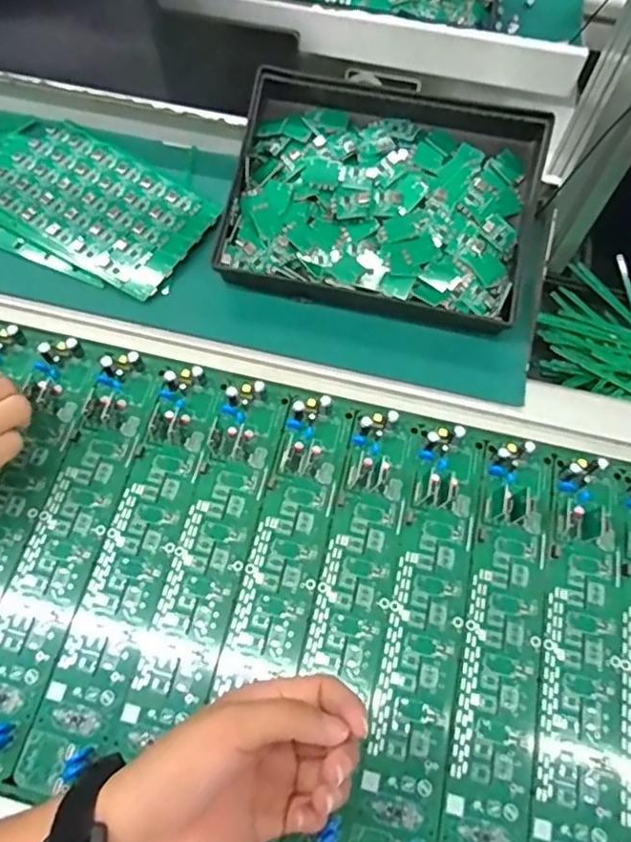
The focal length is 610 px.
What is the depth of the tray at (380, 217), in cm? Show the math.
Edge pixels: (237, 168), (533, 229)
Real span ≈ 23.1 cm
Apparent span = sqrt((533 - 237)^2 + (229 - 168)^2) = 302 px
Distance from the camera = focal length * real span / apparent span = 610 * 23.1 / 302 = 46.7 cm
